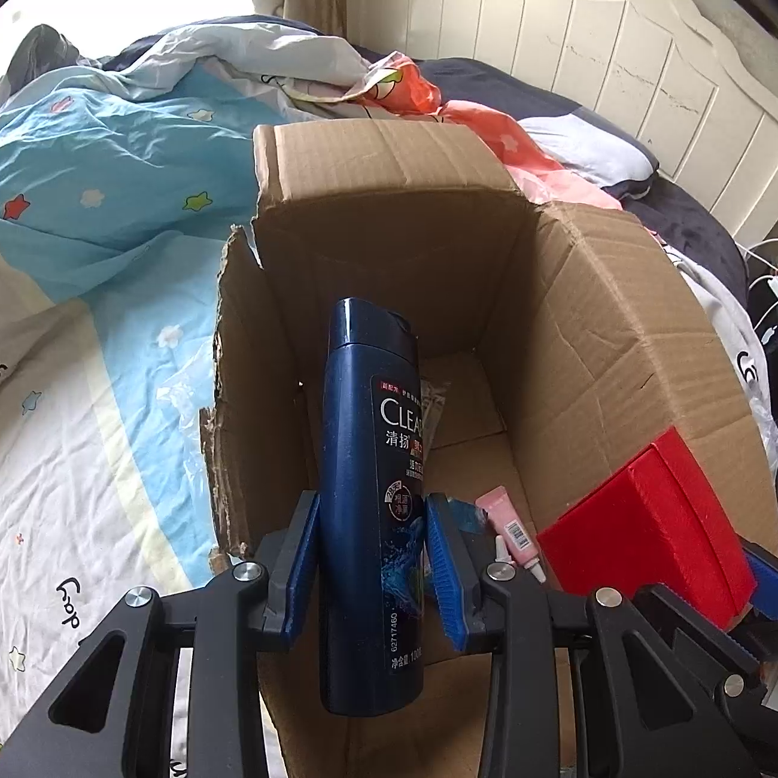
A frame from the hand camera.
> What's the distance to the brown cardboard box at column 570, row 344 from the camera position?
Around 0.180 meters
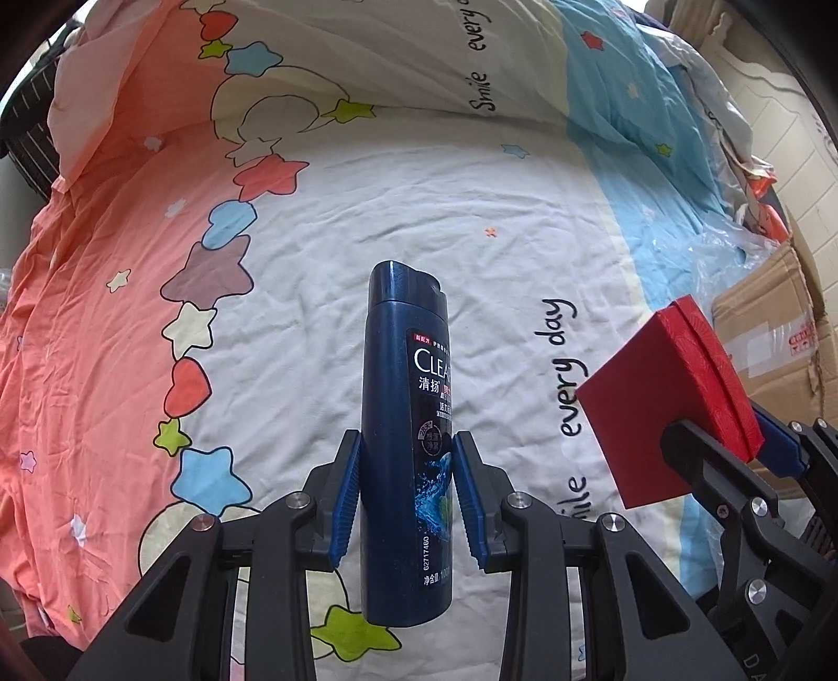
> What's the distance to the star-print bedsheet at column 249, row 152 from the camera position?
Around 0.290 meters
